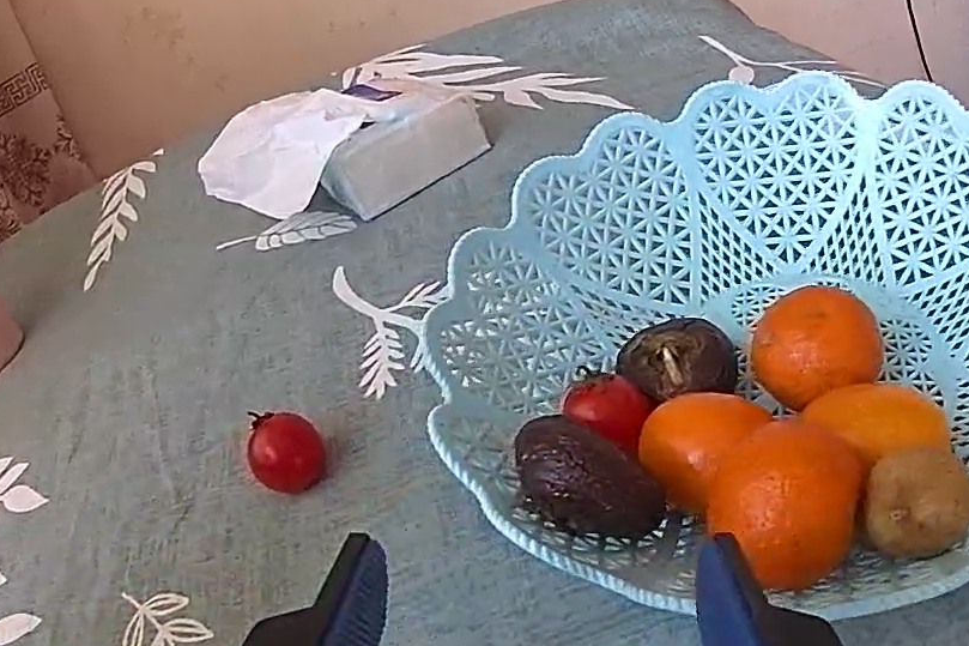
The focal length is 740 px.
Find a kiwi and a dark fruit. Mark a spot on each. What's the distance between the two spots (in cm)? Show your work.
Kiwi: at (921, 502), depth ≈ 14.4 cm
Dark fruit: at (678, 358), depth ≈ 22.0 cm
Offset across the image ≈ 5.2 cm
Depth offset = 22.0 − 14.4 = 7.6 cm
Total distance = √(offset across the image² + depth offset²) = √(5.2² + 7.6²) = 9.2 cm
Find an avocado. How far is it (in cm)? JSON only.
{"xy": [586, 478], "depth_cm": 16.9}
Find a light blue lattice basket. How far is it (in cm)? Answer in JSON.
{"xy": [963, 182], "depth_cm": 22.6}
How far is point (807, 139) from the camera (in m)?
0.265
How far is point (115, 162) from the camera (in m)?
1.078
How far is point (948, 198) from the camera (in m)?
0.232
